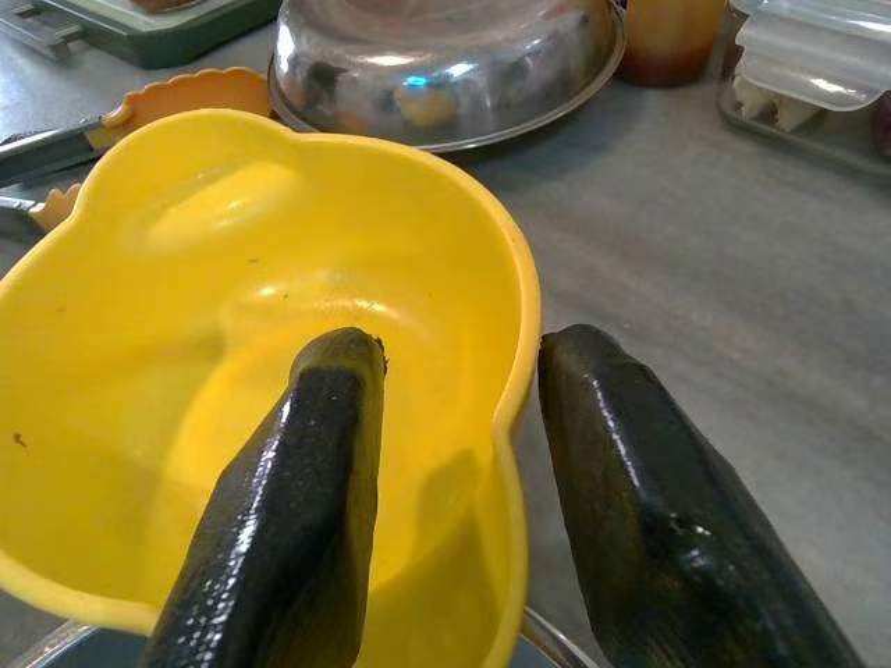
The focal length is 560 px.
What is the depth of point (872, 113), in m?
0.211
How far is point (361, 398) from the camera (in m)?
0.073
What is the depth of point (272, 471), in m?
0.061
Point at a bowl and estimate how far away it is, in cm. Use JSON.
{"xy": [432, 75], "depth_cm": 22.8}
